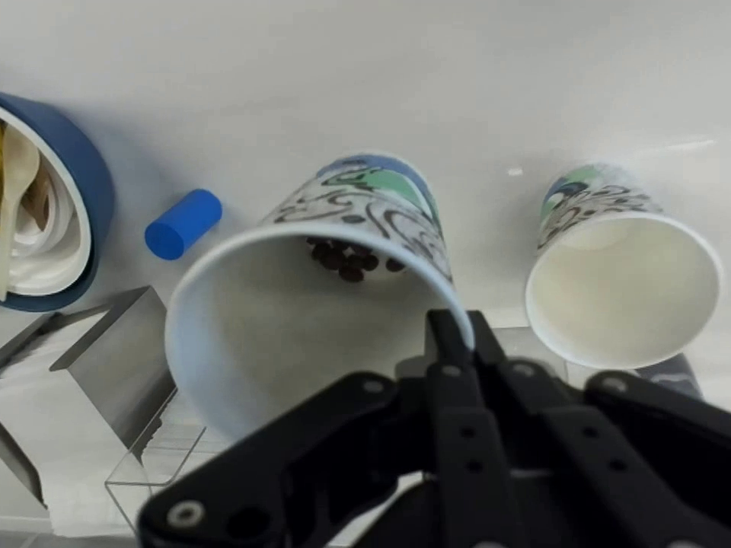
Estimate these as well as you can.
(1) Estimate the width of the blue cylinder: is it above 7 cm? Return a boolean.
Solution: false
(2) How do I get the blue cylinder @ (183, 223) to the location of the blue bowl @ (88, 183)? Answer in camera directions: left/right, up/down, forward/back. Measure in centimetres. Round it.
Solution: 7 left, 3 up and 1 forward
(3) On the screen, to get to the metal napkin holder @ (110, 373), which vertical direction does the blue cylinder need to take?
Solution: down
